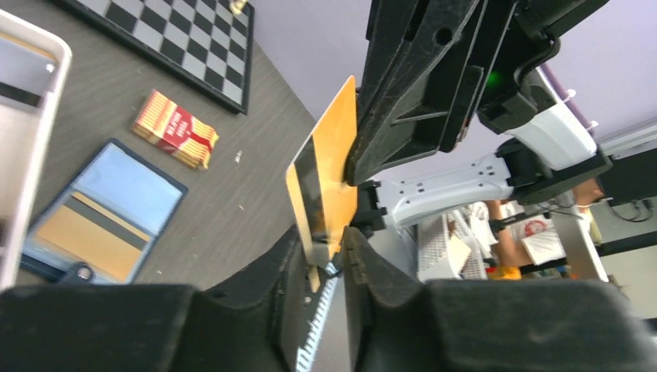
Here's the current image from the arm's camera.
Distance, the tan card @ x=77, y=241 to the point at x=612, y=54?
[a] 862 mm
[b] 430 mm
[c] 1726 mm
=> a
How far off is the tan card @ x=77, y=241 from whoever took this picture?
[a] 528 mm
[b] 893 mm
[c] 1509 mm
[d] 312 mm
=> d
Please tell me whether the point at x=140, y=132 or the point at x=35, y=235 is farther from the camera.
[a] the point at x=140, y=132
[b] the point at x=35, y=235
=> a
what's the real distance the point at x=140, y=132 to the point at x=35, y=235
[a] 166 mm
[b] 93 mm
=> a
